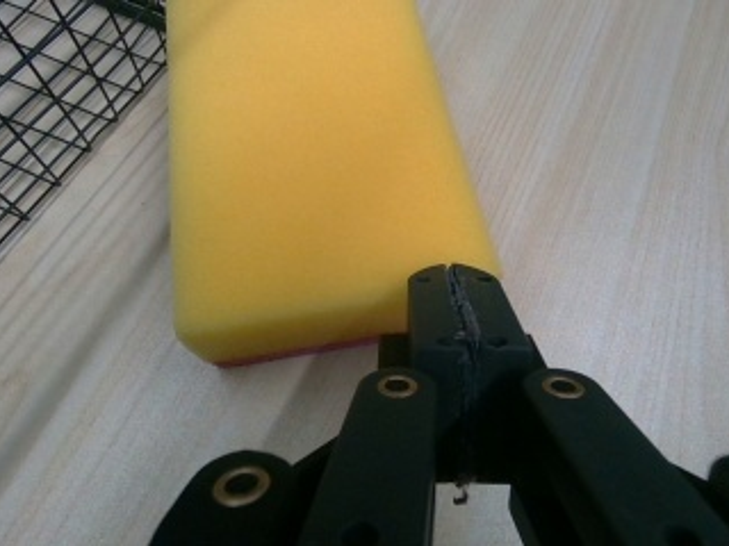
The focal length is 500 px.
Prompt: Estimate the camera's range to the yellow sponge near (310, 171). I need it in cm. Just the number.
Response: 10.5

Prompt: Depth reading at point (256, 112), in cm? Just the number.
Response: 11.6

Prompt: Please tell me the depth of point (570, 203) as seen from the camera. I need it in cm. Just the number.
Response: 15.2

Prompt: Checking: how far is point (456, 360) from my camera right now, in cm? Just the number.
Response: 7.4

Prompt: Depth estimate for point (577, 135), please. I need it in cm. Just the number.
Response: 16.3

